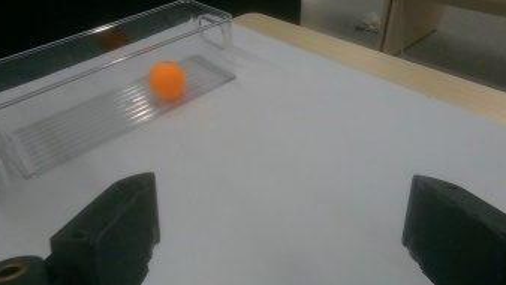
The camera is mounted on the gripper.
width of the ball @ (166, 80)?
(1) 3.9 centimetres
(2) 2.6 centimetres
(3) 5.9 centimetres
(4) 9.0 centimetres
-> (1)
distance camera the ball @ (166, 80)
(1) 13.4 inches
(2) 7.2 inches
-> (1)
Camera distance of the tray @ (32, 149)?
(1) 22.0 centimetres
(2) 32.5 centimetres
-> (2)
